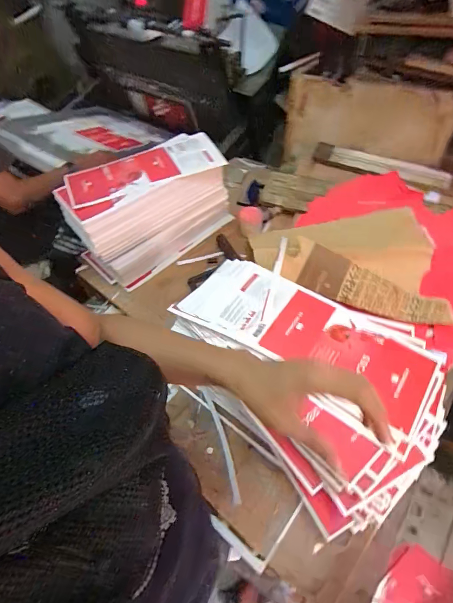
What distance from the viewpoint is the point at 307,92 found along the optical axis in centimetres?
106.3

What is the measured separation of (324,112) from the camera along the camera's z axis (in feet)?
3.564

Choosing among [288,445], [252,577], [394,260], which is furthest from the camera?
[394,260]

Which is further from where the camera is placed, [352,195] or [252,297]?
[352,195]

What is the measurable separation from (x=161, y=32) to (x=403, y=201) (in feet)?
3.640

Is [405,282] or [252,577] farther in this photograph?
[405,282]

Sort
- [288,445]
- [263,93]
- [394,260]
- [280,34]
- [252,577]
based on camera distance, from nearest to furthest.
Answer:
[288,445] < [252,577] < [394,260] < [280,34] < [263,93]

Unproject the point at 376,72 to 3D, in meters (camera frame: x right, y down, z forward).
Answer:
(0.454, -0.695, 1.058)

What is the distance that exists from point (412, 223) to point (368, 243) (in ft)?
0.403

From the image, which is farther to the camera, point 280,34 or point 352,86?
point 280,34

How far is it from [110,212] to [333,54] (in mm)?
901

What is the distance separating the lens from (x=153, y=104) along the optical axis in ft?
5.561

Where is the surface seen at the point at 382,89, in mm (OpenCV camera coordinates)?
(442, -600, 988)

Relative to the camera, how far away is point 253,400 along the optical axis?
0.329m

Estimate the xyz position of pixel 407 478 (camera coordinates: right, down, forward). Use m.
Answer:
(0.281, 0.276, 0.544)

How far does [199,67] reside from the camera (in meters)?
1.333

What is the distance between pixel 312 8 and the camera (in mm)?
1045

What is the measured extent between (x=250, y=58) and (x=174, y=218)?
0.768m

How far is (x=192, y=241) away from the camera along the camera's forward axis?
1.060m

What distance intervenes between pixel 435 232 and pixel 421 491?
104.5 centimetres

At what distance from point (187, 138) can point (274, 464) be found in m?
0.879

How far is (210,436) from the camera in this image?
742 mm

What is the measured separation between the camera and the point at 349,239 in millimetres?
919
